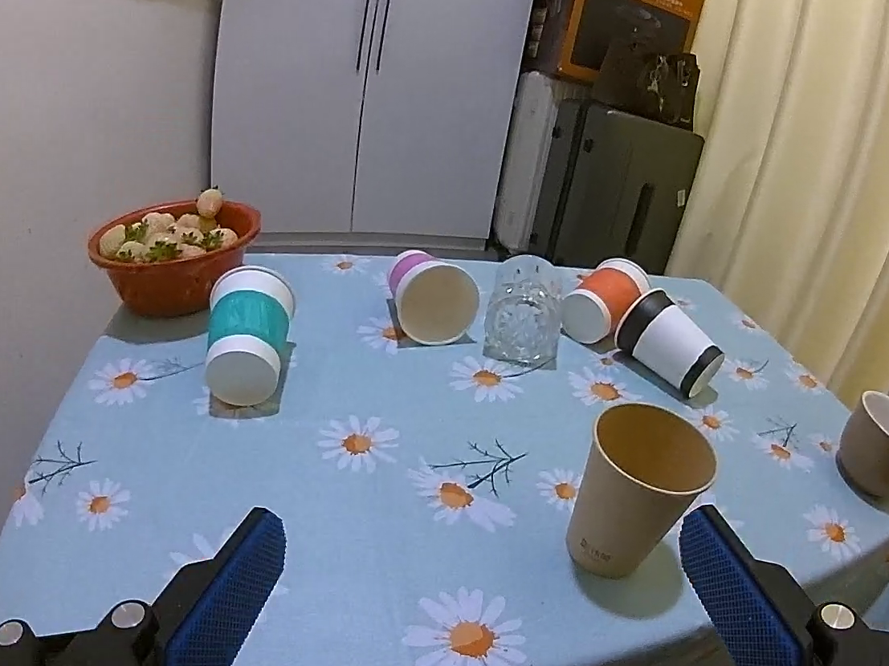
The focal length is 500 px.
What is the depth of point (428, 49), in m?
1.349
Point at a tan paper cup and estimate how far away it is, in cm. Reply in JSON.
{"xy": [636, 487], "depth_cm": 22.0}
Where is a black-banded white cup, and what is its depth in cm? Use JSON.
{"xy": [669, 339], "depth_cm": 43.7}
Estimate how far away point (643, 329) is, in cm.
44.9
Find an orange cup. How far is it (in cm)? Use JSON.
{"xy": [601, 299], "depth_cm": 47.1}
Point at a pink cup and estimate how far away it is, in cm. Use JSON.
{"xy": [434, 297], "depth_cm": 42.7}
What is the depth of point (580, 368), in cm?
45.9
